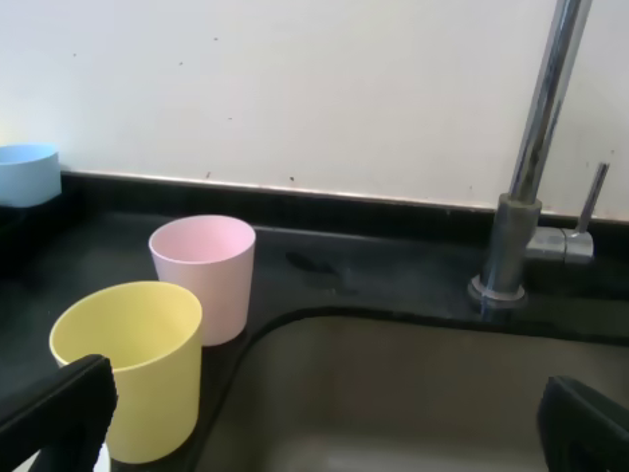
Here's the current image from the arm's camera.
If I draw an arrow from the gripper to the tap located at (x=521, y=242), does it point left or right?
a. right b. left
a

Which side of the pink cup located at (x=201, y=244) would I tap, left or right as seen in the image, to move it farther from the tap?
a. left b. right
b

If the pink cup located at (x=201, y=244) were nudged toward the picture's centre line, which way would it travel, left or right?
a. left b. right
b

